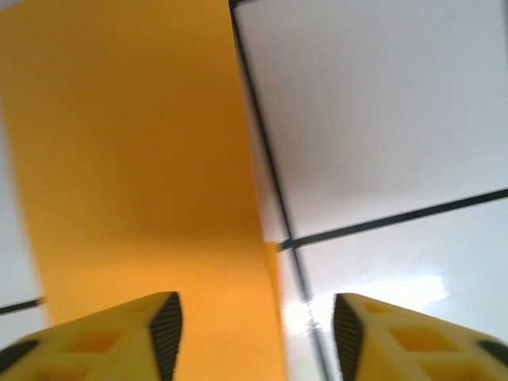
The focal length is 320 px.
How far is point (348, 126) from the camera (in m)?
0.12
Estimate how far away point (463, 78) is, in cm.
11.8
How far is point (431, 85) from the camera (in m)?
0.12
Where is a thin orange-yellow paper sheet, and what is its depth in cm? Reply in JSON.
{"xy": [121, 93], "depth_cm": 12.7}
